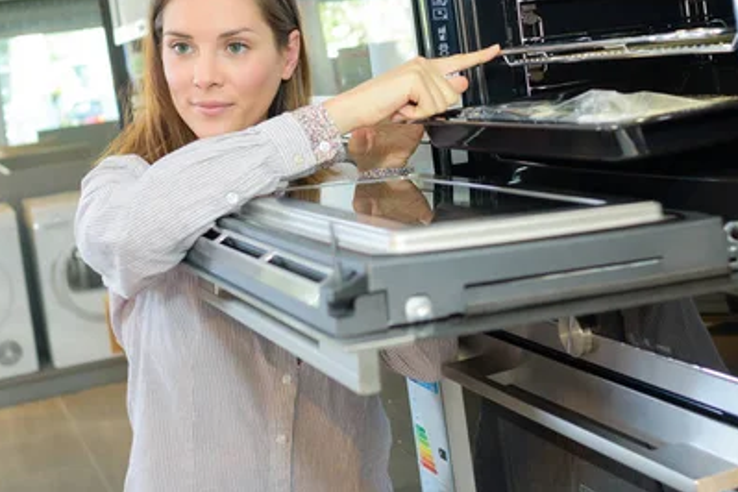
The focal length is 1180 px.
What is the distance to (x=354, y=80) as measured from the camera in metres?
1.74

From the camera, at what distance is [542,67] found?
4.31ft

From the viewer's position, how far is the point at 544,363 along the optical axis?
3.77 ft

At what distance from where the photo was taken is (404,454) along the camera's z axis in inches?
65.1

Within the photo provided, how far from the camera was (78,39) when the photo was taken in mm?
5263

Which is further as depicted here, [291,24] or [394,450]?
[394,450]

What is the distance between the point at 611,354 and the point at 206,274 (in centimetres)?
37

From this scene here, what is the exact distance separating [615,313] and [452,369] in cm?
27

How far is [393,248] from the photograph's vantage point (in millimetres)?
718

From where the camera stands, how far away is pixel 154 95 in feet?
4.32

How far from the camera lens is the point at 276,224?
0.92 metres

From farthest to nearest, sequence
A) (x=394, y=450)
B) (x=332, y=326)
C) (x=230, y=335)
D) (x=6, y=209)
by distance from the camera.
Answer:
1. (x=6, y=209)
2. (x=394, y=450)
3. (x=230, y=335)
4. (x=332, y=326)

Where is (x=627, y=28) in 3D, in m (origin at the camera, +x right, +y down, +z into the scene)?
(0.27, -0.23, 1.24)

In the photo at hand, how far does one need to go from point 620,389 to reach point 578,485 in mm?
169

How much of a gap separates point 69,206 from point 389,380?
354 cm

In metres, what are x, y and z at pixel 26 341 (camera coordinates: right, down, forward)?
(-1.38, 0.38, 4.78)

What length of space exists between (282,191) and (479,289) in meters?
0.38

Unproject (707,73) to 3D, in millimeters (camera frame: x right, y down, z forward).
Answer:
(344, -176, 1187)

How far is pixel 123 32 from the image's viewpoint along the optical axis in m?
4.93

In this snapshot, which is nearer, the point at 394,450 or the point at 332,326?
the point at 332,326

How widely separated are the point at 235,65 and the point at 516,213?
51cm

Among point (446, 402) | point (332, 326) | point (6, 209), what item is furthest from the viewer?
point (6, 209)

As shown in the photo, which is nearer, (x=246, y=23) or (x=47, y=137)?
(x=246, y=23)
